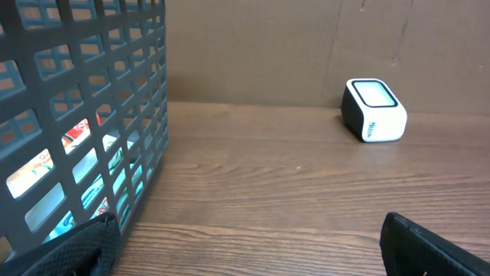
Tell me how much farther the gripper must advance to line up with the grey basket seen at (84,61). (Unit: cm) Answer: 8.6
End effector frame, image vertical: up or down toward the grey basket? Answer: up
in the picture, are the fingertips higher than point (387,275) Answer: yes
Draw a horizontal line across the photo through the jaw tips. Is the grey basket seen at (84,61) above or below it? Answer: above
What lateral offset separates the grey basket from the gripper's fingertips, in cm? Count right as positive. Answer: -9.9
